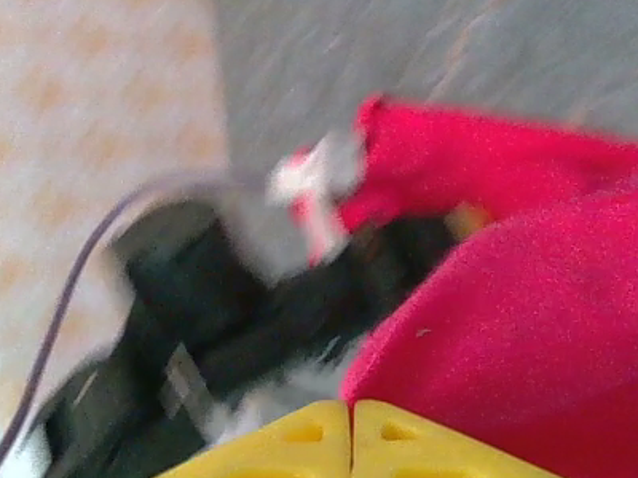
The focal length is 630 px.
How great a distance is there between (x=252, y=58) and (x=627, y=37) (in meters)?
0.487

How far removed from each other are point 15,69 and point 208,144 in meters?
0.249

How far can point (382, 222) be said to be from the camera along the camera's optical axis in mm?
371

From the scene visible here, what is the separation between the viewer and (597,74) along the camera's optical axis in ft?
1.081

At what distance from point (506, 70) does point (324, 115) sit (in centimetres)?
23.4

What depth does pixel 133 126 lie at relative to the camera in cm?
81.2

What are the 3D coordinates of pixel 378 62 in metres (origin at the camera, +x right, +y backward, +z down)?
(0.049, -0.504, -0.146)

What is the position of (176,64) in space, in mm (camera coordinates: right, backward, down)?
(-194, -845, -238)

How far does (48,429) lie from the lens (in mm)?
350

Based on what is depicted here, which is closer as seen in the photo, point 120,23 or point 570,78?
point 570,78

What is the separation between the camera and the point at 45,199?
29.88 inches

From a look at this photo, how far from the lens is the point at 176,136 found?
2.754 ft

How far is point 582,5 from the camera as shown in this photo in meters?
0.331

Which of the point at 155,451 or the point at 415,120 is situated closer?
the point at 155,451

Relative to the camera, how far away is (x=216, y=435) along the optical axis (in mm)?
345

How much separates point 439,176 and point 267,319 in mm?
165

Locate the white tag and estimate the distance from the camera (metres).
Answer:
[316,179], 0.388 metres
